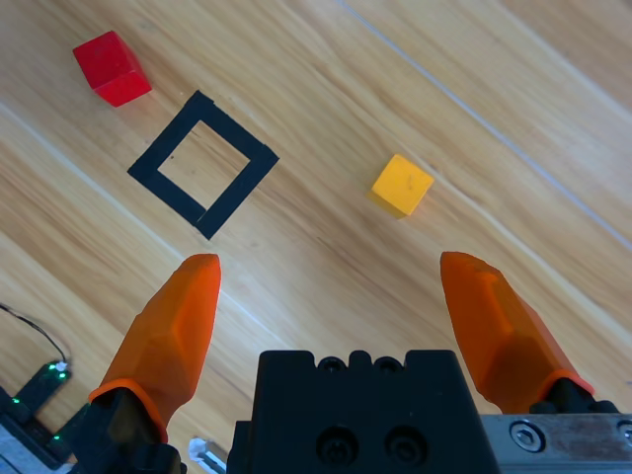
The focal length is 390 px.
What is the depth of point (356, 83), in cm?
37.1
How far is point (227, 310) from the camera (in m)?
0.364
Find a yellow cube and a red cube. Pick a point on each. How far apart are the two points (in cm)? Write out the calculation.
Yellow cube: at (403, 184), depth ~ 33.1 cm
Red cube: at (113, 68), depth ~ 32.5 cm
Offset in the image plane ~ 26.6 cm
Depth offset = 33.1 - 32.5 = 0.6 cm
Total distance = sqrt(offset in the image plane**2 + depth offset**2) = sqrt(26.6**2 + 0.6**2) = 26.6 cm
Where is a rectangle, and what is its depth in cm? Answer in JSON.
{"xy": [202, 165], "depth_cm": 36.6}
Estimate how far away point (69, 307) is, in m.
0.360
